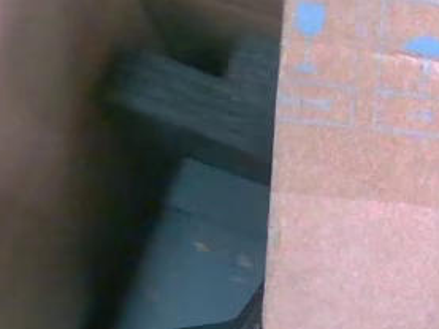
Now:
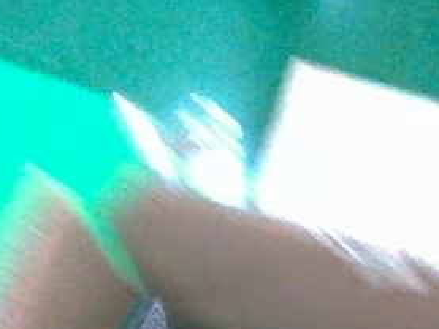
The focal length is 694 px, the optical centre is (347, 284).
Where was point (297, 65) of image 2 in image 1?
out of view
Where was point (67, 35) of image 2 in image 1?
out of view
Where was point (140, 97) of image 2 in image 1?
out of view
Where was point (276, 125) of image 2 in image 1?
out of view
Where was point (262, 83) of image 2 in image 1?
out of view
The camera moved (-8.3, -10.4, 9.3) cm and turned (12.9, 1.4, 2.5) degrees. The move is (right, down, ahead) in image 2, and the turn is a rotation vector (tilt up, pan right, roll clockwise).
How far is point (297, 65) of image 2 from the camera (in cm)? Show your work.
Same point in image 1: out of view, so can't triangulate
Estimated depth: about 52.3 cm
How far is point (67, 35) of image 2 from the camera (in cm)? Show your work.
Same point in image 1: out of view, so can't triangulate
Estimated depth: about 52.4 cm
